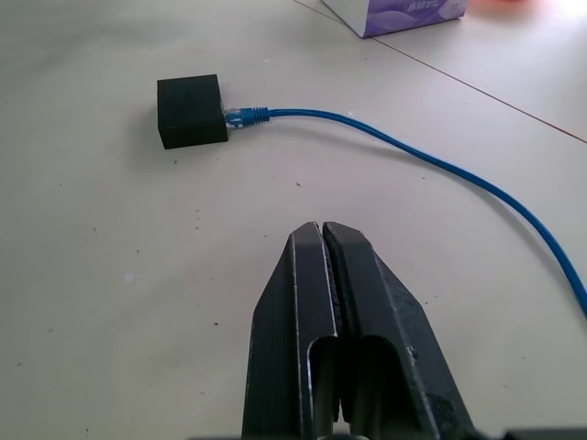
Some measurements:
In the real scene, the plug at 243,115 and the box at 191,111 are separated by 3.4 cm, point to point.
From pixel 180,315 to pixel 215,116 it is 12.9 cm.
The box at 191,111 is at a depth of 23.3 cm.
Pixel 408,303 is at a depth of 6.7 cm.
